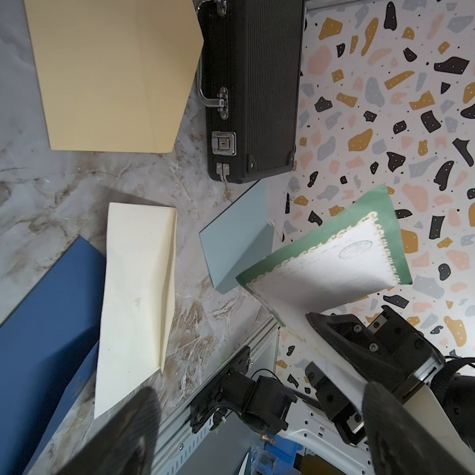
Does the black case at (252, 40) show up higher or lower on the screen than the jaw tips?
The black case at (252, 40) is higher in the shot.
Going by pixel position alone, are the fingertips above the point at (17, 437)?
Yes.
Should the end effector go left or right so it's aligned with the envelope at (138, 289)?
It's left for the envelope at (138, 289).
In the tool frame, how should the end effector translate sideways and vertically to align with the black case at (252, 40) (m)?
Move 0.012 meters to the left and 0.153 meters up.
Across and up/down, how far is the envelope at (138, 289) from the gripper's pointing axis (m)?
The alignment correction needed for the envelope at (138, 289) in the gripper's frame is 0.144 meters to the left and 0.094 meters down.
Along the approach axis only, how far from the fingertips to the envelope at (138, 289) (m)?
Still 0.196 meters.
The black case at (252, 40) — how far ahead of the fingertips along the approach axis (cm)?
Around 33.9 centimeters forward.
